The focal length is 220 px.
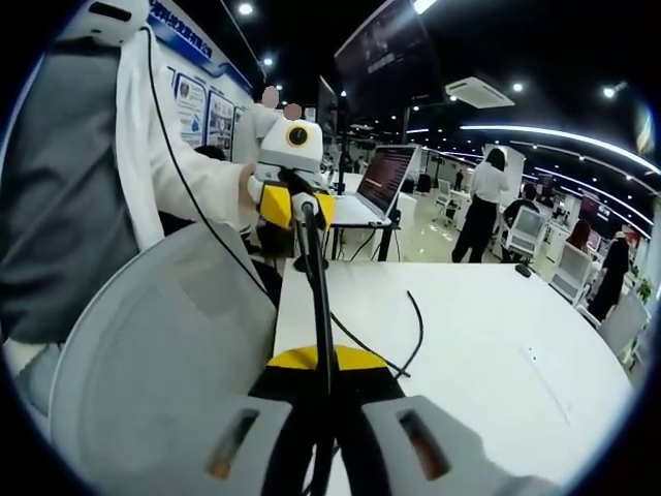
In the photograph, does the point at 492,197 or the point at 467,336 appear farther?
the point at 492,197

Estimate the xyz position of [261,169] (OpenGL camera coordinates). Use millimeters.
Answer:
(-78, 90, -226)

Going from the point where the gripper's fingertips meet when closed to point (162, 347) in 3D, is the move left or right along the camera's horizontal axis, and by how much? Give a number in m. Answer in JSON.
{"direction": "left", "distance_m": 0.190}

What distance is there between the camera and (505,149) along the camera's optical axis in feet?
13.806

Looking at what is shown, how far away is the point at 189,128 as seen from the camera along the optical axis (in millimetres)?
1602

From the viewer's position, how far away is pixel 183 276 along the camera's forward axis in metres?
0.239

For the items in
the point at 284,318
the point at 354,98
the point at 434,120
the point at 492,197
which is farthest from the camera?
the point at 434,120

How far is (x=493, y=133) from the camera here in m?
3.900

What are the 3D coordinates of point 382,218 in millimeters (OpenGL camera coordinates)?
(154, 91, -629)

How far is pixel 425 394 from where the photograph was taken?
11.05 inches

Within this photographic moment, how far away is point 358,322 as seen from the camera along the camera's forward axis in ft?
1.461

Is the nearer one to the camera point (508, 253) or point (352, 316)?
point (352, 316)

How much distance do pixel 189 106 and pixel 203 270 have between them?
2.255 meters

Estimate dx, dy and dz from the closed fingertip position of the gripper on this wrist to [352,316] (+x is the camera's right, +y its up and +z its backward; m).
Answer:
(0.044, -0.087, -0.338)

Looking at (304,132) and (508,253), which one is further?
(508,253)

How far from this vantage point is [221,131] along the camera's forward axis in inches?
91.84

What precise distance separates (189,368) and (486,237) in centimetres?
291.3

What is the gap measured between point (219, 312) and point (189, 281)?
0.070 m

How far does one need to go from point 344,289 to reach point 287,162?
387mm

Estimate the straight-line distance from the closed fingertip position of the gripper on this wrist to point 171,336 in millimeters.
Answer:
203

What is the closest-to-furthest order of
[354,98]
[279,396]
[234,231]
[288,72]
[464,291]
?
[279,396]
[234,231]
[464,291]
[354,98]
[288,72]

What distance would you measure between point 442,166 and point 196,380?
6091 millimetres

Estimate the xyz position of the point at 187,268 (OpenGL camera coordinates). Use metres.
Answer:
(-0.195, -0.026, -0.250)

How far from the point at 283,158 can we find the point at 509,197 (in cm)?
633.1

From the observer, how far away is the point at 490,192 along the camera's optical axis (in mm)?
1996

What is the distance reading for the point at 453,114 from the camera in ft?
12.761

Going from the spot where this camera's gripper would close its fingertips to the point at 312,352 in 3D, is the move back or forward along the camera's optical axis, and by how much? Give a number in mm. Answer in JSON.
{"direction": "back", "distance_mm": 22}
